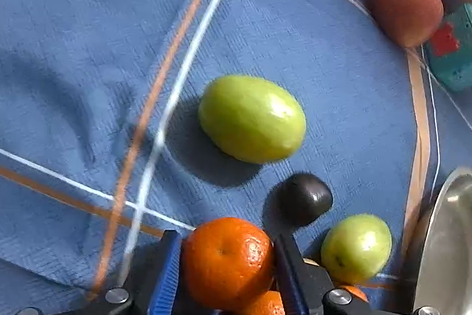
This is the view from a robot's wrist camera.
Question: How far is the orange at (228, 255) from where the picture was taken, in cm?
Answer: It's 10.9 cm away.

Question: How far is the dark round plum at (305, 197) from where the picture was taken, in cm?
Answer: It's 14.6 cm away.

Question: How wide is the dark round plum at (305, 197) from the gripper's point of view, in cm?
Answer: 2.7 cm

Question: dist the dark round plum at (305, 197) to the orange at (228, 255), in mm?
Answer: Around 56 mm.

